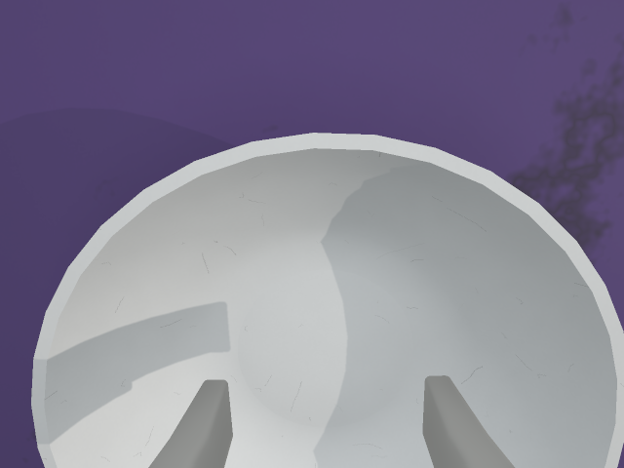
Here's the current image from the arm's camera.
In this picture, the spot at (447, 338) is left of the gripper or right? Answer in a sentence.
Compared with the jaws, the spot at (447, 338) is off to the right.
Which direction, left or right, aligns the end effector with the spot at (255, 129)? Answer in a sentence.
To center on the spot at (255, 129), the arm must translate left.
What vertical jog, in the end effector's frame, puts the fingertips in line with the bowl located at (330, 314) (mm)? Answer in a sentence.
Measured in the wrist cam image, the bowl located at (330, 314)'s vertical distance from the end effector's aim line is 7 mm up.
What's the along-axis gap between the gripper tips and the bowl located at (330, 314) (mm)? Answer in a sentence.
Ignoring sideways offset, the bowl located at (330, 314) is ahead of the fingertips along the gripper's axis by 36 mm.
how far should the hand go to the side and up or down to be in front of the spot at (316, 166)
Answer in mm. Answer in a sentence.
Lining the jaws up with the spot at (316, 166) requires a translation of 3 mm left and 56 mm up.
